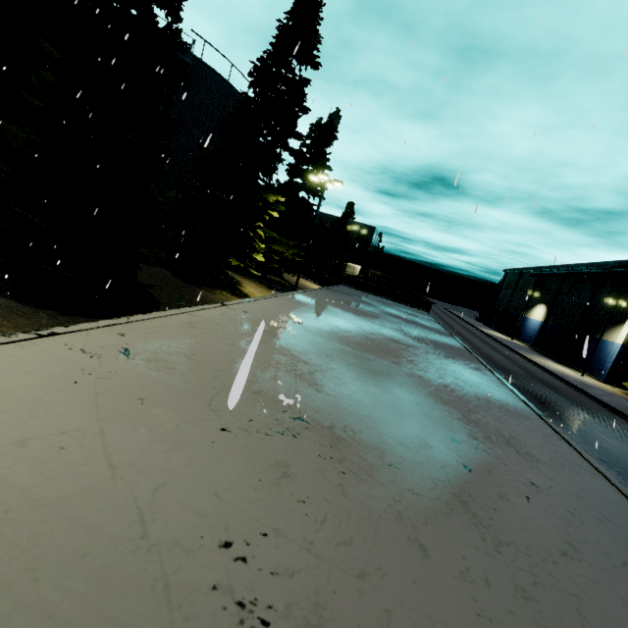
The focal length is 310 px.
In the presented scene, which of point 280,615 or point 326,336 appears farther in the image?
point 326,336

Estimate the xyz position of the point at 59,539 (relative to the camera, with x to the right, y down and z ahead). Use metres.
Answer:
(-0.43, 0.38, 0.54)

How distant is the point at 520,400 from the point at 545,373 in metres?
39.5

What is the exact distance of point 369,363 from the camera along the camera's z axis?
2098 mm

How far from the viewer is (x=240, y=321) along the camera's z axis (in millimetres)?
2178

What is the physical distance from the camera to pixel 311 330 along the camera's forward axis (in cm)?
253

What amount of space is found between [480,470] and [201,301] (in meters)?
17.0

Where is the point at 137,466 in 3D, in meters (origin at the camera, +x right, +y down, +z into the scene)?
(-0.41, 0.35, 0.73)

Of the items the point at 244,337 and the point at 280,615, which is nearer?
the point at 280,615

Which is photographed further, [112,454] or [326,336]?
[326,336]

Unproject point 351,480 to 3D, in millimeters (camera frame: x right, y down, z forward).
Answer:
(109, 478, 903)

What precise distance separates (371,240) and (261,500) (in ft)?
259

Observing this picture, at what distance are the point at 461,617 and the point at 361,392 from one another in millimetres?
986

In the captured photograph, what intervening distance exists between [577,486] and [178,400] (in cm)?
159

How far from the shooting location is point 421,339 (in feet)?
12.2

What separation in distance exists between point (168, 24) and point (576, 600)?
52.9ft

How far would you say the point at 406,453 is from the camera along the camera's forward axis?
113 centimetres

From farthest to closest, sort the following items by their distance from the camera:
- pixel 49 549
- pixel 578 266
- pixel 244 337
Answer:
pixel 578 266
pixel 244 337
pixel 49 549

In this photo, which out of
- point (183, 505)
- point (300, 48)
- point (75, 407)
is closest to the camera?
point (183, 505)

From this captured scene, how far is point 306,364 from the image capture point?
1.72 meters

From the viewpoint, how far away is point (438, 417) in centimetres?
154

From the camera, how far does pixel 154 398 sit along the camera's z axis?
1005 mm

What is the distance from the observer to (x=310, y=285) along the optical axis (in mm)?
44438
